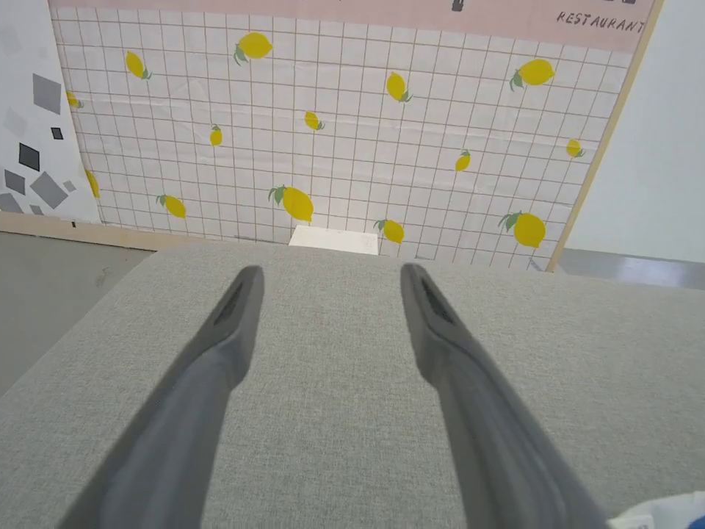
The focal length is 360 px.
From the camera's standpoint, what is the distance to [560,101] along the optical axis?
2.519 feet

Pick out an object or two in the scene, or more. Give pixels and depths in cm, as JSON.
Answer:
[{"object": "lemon-patterned wall panel", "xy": [327, 126], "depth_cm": 79.9}]

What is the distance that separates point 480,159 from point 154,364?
2.600ft

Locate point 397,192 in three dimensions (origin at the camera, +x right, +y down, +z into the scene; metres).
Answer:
(0.107, -0.180, 0.881)

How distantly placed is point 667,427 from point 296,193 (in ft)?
2.570

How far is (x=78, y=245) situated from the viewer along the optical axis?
3.218ft

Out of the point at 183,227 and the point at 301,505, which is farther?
the point at 183,227

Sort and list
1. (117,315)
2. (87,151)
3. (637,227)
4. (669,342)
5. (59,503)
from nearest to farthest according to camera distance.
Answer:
(59,503), (117,315), (669,342), (87,151), (637,227)

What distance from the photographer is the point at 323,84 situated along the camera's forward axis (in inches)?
29.66

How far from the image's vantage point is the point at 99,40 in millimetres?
696

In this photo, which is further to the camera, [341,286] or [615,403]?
[341,286]

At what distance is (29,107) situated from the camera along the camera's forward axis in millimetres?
768

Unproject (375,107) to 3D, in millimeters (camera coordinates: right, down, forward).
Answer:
(49, -347, 779)

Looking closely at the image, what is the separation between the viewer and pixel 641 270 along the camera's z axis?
1.178m

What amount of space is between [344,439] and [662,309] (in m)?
0.372

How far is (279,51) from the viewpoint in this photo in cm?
71.7

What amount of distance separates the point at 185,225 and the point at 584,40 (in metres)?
1.007

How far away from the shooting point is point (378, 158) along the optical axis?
2.746 ft
